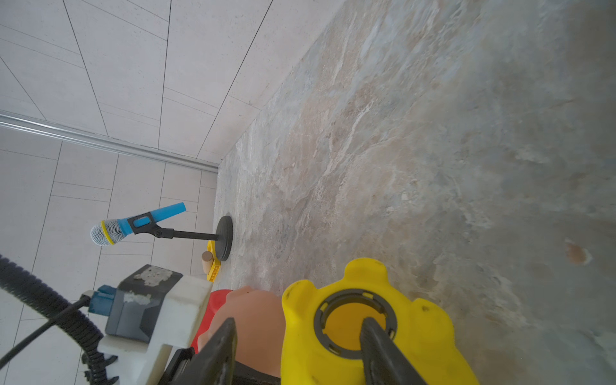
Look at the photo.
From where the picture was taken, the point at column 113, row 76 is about eighteen inches away.
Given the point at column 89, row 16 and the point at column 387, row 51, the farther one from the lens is the point at column 89, row 16.
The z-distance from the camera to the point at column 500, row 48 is six inches.
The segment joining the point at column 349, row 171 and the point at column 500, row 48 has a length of five inches.
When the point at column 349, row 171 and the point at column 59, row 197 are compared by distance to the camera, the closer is the point at column 349, row 171.
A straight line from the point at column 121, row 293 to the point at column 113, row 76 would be twenty-one inches long.
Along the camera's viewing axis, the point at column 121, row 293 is five inches out.
